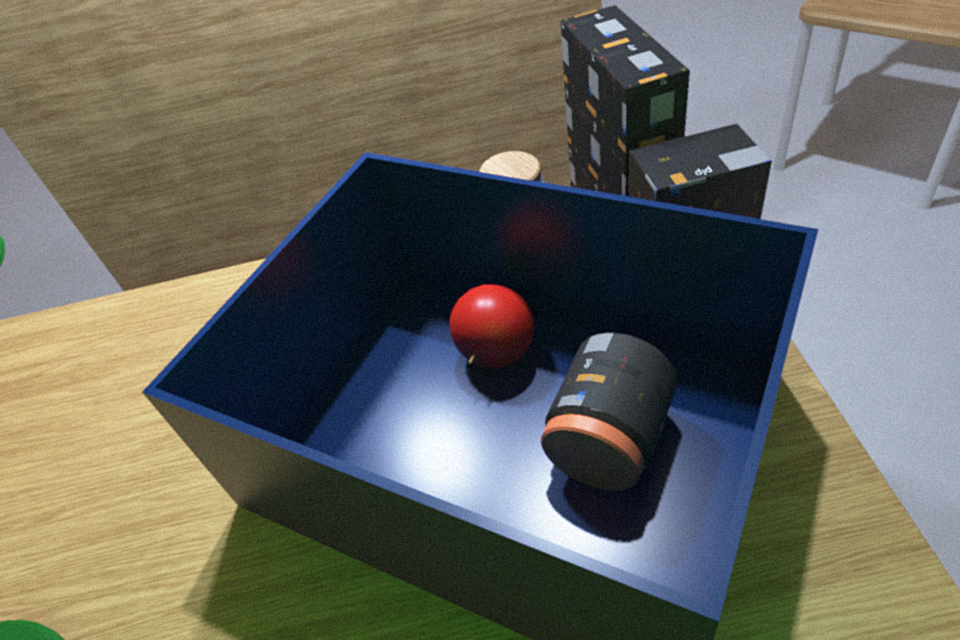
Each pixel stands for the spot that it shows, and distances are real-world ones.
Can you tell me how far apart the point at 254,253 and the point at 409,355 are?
0.660 meters

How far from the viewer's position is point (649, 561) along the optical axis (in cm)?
52.4

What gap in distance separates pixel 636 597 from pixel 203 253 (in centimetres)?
107.4

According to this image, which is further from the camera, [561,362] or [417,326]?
[417,326]

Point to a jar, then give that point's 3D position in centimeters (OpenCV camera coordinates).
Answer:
[609,411], at (9.7, 6.8, 51.7)

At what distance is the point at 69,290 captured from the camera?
82.70 inches

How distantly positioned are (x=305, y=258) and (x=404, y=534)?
0.878 feet

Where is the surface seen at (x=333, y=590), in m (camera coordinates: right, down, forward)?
(-0.116, 0.215, 0.548)

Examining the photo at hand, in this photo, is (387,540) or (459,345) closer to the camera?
(387,540)

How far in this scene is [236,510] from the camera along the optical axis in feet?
2.004

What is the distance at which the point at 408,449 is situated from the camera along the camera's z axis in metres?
0.624

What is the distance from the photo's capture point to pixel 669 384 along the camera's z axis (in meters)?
0.556

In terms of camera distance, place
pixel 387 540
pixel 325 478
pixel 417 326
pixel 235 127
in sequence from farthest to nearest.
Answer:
pixel 235 127
pixel 417 326
pixel 387 540
pixel 325 478

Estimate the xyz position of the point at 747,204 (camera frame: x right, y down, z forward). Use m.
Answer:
(0.232, -0.100, 0.600)

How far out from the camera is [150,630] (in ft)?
1.799

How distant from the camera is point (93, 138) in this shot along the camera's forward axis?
1043mm

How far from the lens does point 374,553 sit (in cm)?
52.4

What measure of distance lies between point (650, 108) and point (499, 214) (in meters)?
0.161
